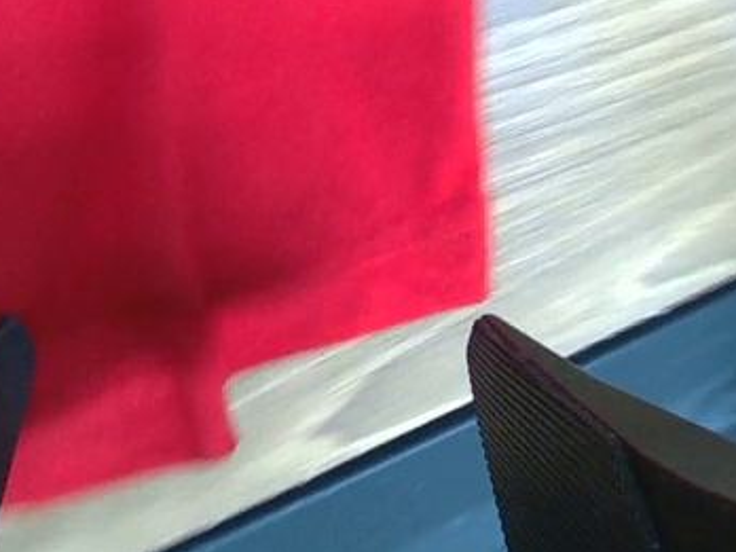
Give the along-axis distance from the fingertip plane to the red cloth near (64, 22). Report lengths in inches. 1.1 inches.
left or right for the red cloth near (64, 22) Left.
